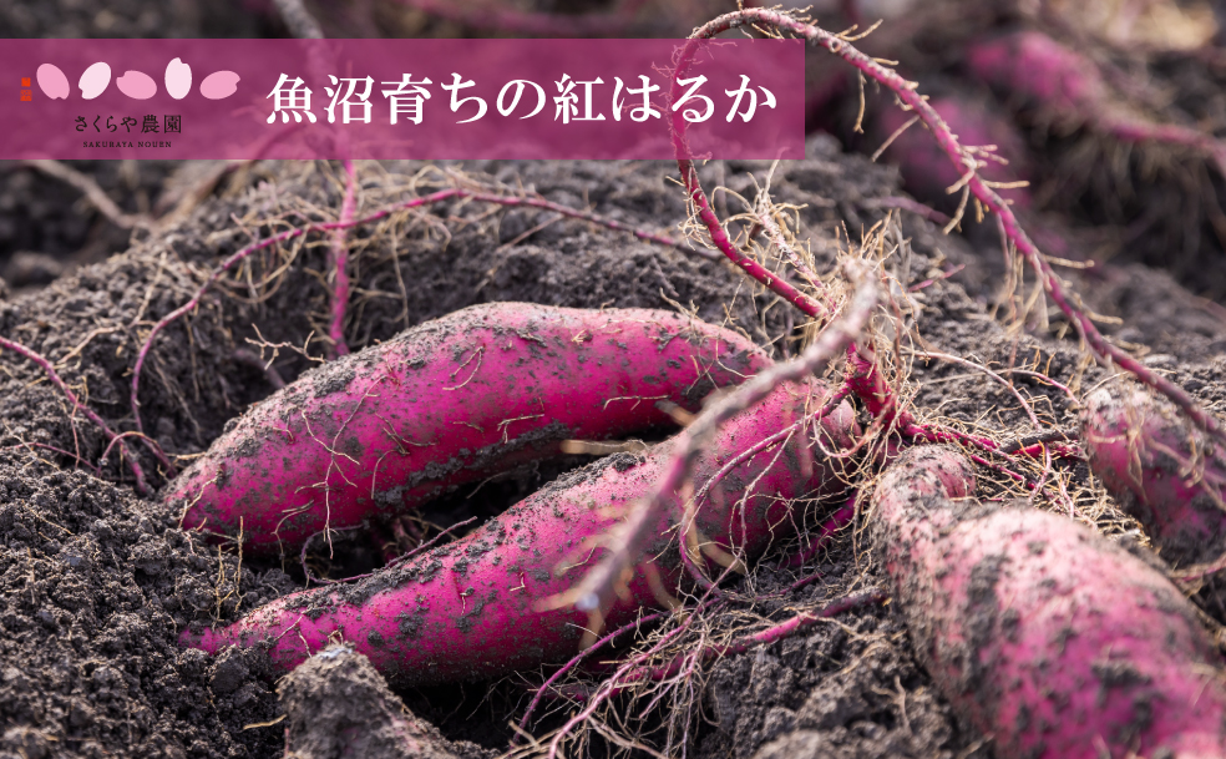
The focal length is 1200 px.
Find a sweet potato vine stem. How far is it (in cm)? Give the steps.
Location: (699, 435)
Opposite edges: (567, 602), (871, 276)
Apparent span = sqrt((871 - 567)**2 + (602 - 276)**2) = 446 px
True span ~ 9.6 cm
Depth = focal length * true span / apparent span = 1200 * 9.6 / 446 = 25.8 cm
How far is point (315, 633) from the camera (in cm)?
34.5
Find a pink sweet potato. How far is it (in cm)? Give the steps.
Location: (551, 555)
Opposite edges: (192, 644), (855, 430)
Apparent span = sqrt((855 - 192)**2 + (644 - 430)**2) = 697 px
True span ~ 20.3 cm
Depth = focal length * true span / apparent span = 1200 * 20.3 / 697 = 34.9 cm
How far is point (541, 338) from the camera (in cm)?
37.1
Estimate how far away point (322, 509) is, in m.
0.373
